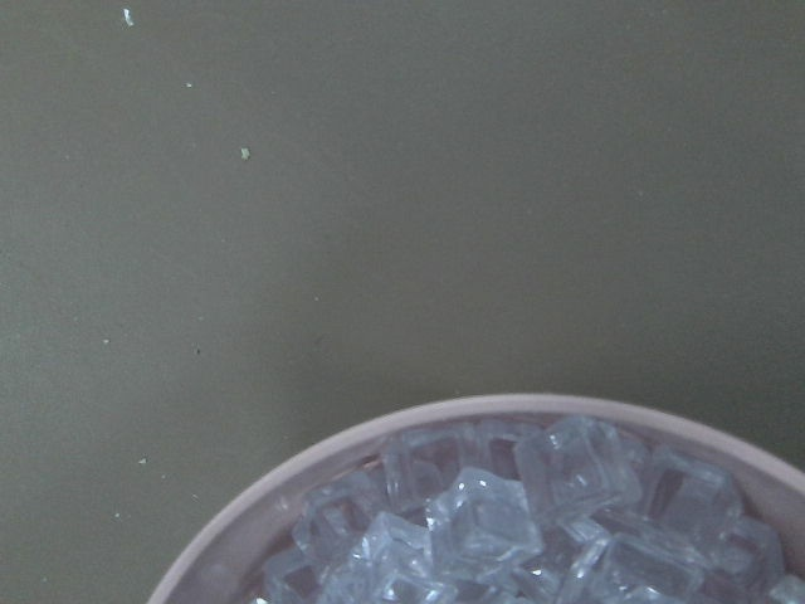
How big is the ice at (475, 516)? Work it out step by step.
Physical size ~ 2.9 cm
Edge pixels: (459, 474), (498, 576)
Size in the image = sqrt((498 - 459)**2 + (576 - 474)**2) = 109 px
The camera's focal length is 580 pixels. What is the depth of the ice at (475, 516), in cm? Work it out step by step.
Distance from the camera = focal length * physical size / size in the image = 580 * 2.9 / 109 = 15.4 cm
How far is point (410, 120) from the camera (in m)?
0.219
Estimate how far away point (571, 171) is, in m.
0.213
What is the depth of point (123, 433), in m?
0.234
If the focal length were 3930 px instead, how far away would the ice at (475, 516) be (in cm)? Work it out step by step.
Distance from the camera = focal length * physical size / size in the image = 3930 * 2.9 / 109 = 104.6 cm
